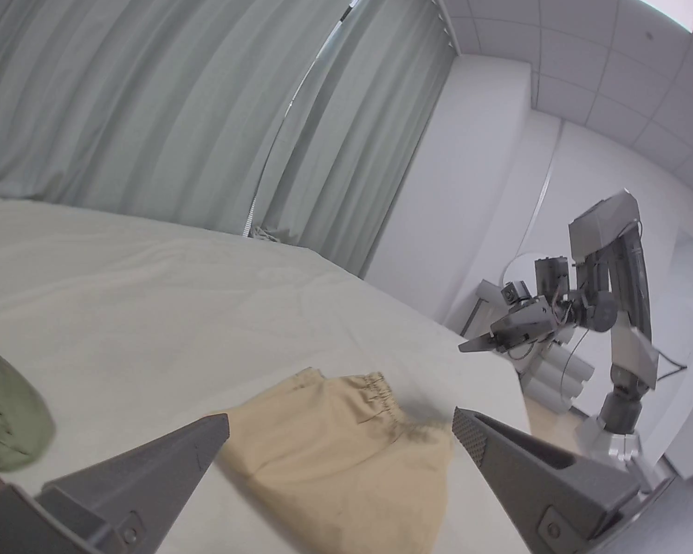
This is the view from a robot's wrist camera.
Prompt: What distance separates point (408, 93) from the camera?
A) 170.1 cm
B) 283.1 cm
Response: A)

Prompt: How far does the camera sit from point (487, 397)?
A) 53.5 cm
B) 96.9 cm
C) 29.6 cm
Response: A)

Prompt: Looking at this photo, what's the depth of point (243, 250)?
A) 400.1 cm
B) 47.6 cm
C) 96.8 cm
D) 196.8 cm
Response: C)

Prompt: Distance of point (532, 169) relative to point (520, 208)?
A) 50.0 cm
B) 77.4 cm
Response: A)

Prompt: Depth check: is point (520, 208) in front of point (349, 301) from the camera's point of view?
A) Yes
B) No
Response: B)

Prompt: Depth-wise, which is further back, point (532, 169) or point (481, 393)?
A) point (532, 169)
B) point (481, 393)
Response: A)

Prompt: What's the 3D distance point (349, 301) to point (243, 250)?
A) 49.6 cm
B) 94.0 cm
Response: A)

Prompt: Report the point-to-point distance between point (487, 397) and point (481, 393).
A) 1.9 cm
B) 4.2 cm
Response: A)

